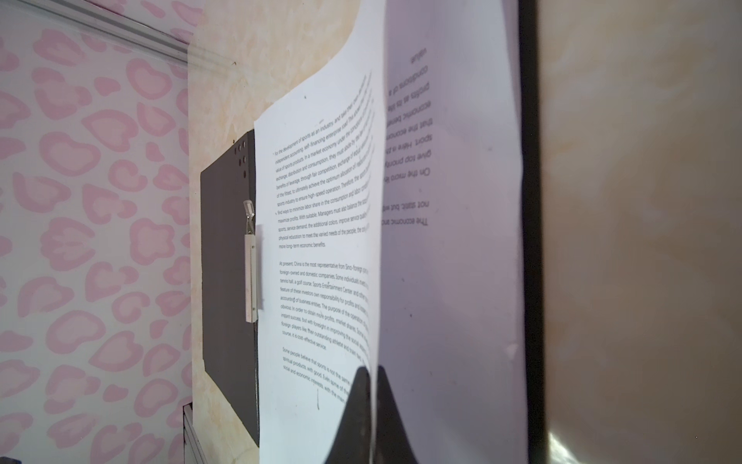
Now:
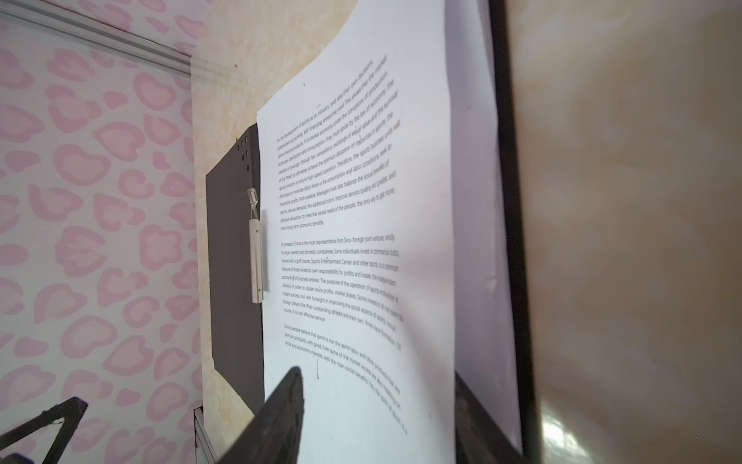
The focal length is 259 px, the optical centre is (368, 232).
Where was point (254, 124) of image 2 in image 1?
[252, 130]
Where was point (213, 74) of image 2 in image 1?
[210, 67]
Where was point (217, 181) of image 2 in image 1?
[213, 183]
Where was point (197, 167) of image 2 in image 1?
[192, 161]
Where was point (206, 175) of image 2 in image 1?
[202, 172]
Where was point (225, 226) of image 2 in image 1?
[219, 229]
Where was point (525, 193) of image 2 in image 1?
[547, 261]
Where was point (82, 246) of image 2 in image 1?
[69, 239]
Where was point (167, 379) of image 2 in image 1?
[156, 375]
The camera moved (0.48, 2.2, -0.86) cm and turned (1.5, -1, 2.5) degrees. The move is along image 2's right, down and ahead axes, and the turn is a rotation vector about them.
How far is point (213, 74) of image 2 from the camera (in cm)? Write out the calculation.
Same point in image 1: (210, 67)
Lens distortion: small, but non-square pixels can throw off triangulation
Depth ≈ 40.7 cm
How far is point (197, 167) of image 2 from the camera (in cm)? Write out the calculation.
Same point in image 1: (192, 161)
Lens distortion: small
With the camera's turn undone = (192, 161) rotated by (-1.5, 1, -2.5) degrees = (197, 176)
Shift in y = 176 - 167 = 9 px, too small to triangulate
Depth ≈ 50.6 cm
